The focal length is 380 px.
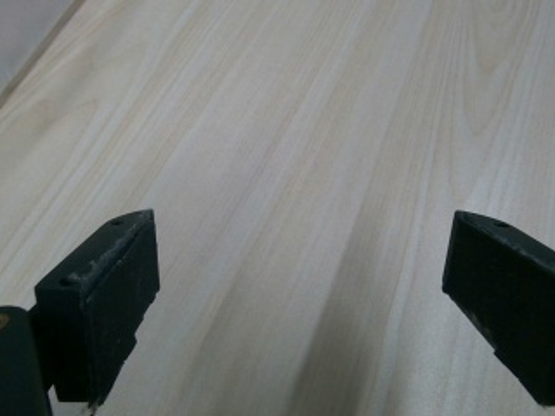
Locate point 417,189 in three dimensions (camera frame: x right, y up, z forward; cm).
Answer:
(5.8, 0.8, 15.9)

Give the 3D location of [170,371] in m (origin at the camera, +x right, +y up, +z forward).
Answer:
(-0.035, -0.054, 0.123)

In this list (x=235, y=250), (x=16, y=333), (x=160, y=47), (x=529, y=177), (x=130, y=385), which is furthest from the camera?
(x=160, y=47)

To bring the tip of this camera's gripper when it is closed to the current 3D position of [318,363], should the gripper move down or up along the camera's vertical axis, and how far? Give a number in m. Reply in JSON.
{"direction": "down", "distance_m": 0.045}

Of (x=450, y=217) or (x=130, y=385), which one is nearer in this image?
(x=130, y=385)

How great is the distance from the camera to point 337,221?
15.1cm

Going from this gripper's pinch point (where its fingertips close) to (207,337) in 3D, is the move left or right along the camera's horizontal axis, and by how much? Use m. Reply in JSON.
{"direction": "left", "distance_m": 0.031}

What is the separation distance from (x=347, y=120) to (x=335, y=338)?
97 millimetres

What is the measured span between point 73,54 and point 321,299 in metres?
0.169

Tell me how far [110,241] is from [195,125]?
4.07 inches

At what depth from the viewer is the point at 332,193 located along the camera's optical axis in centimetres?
15.7

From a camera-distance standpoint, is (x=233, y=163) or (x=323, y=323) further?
(x=233, y=163)

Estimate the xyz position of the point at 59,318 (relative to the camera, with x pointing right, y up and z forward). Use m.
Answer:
(-0.036, -0.018, 0.062)

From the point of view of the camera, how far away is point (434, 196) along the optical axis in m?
0.158

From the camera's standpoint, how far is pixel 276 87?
0.181 meters

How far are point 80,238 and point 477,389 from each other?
151 mm

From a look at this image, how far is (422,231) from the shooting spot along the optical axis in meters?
0.151

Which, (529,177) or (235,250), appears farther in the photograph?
(529,177)

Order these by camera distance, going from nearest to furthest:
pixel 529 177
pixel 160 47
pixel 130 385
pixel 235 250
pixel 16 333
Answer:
pixel 16 333
pixel 130 385
pixel 235 250
pixel 529 177
pixel 160 47

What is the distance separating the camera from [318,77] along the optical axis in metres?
0.185

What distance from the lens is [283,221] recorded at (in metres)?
0.150

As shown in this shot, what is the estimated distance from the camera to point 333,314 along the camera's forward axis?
134 millimetres

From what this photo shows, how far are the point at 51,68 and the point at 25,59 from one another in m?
0.012

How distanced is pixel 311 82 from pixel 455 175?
7.9 centimetres

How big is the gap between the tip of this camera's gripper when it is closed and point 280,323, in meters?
0.038

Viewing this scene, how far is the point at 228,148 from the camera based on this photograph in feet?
0.540

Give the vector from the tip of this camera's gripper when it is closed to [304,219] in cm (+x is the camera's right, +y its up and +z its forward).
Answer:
(0.4, 0.3, 3.7)
